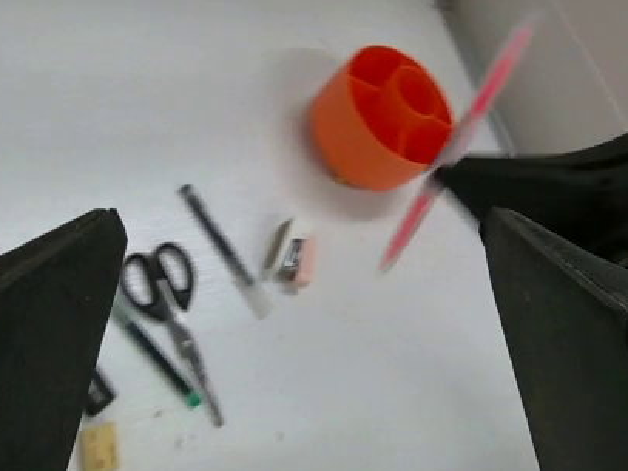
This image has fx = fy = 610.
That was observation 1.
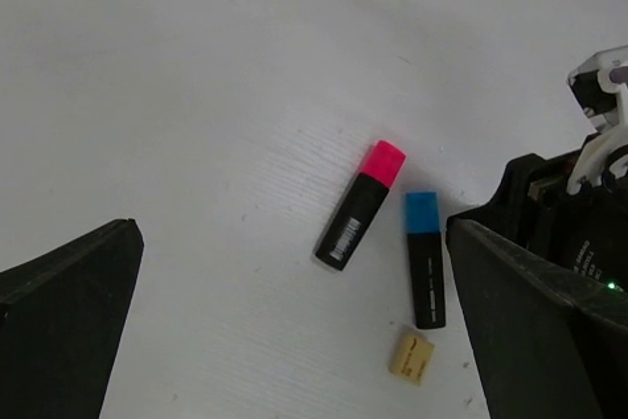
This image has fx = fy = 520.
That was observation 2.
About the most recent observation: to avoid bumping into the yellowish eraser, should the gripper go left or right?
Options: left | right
left
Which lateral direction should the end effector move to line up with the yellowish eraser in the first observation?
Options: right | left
left
